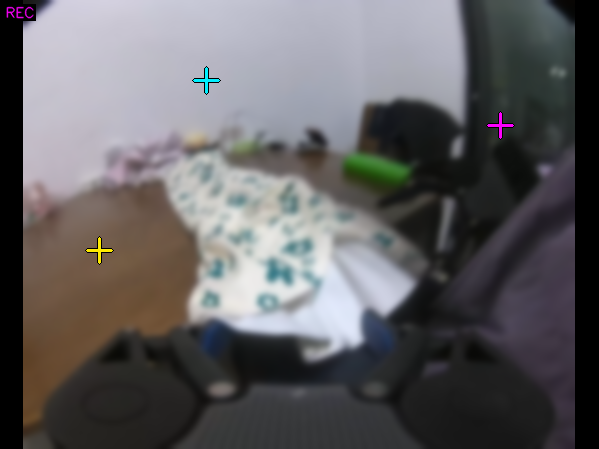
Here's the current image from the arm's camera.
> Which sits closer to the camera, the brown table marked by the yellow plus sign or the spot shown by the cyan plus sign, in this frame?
The brown table marked by the yellow plus sign.
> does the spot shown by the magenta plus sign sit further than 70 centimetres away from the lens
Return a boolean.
True
